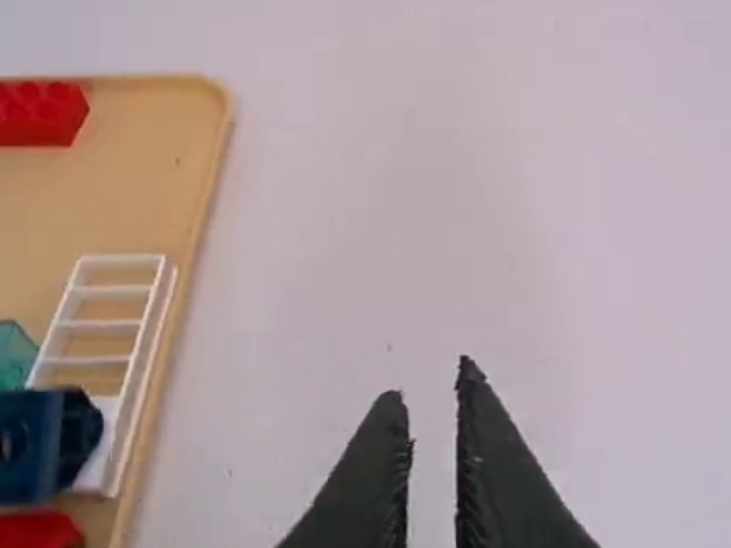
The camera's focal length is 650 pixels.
Measured against the claw, the red brick seen at (13, 116) lies left.
